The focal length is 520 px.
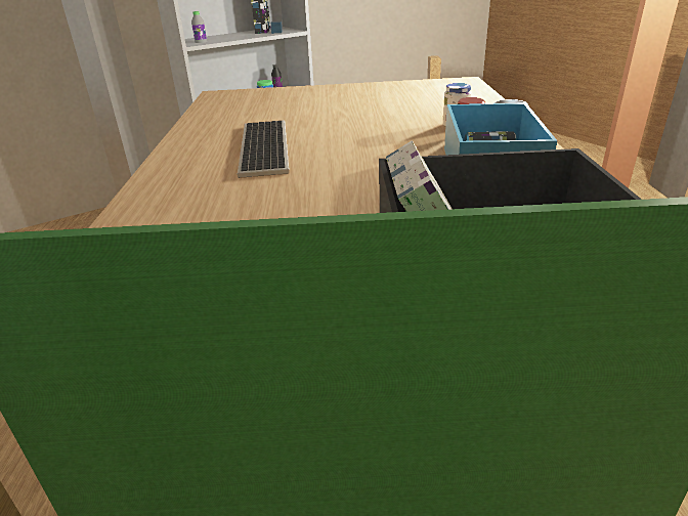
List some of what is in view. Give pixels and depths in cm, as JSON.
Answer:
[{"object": "keyboard", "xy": [263, 149], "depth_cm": 142.6}]

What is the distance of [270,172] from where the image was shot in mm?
1296

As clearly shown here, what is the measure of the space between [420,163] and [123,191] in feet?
2.532

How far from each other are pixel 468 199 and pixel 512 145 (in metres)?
0.150

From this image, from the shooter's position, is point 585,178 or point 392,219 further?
point 585,178

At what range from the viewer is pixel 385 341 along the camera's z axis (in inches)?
29.61

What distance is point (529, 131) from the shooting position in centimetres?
126.8

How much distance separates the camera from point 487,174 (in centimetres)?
105.0

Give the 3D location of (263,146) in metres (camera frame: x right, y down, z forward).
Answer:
(-0.227, -0.312, 1.449)

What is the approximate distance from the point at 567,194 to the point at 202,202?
0.796m

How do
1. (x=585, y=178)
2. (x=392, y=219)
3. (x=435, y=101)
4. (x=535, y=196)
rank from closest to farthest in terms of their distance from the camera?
(x=392, y=219)
(x=585, y=178)
(x=535, y=196)
(x=435, y=101)

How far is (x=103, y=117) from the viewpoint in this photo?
2529mm

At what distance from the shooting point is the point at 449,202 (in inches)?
42.49

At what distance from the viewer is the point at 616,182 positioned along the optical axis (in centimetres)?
88.7

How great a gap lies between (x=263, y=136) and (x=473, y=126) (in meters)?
0.603

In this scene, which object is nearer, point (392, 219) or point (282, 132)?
point (392, 219)

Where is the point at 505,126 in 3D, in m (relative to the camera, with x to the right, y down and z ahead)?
(0.425, -0.346, 1.363)

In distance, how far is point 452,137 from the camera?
1.239m
